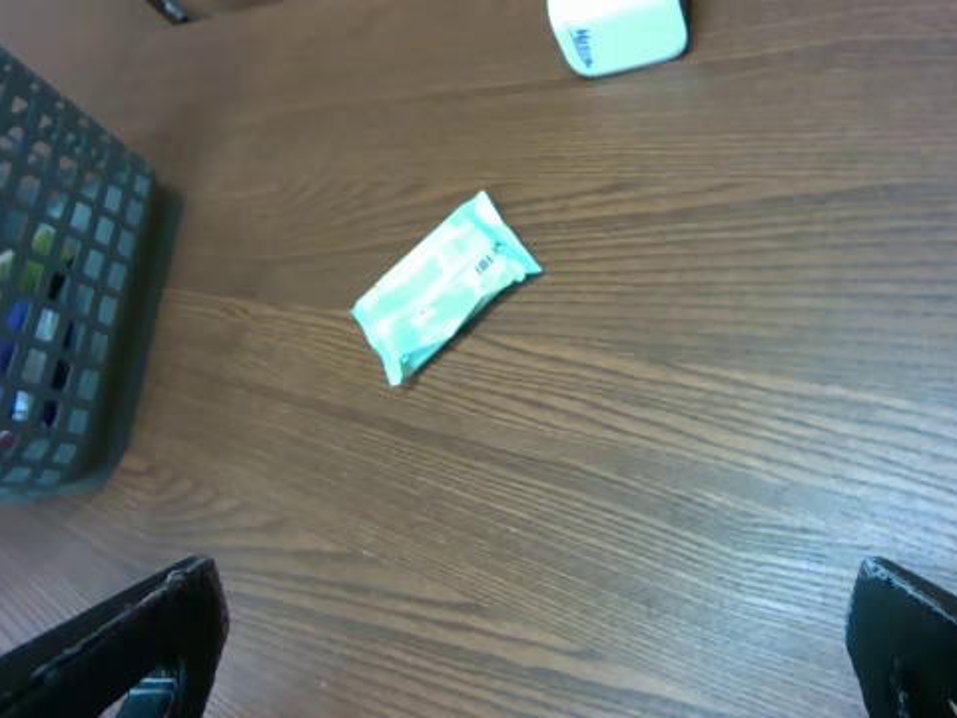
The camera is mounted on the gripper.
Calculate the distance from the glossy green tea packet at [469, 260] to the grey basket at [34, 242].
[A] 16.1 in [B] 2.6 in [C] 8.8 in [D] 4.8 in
A

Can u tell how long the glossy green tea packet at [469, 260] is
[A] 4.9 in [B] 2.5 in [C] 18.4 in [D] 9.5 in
A

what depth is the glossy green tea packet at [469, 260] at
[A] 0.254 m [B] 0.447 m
B

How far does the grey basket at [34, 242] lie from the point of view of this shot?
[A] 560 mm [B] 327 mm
A

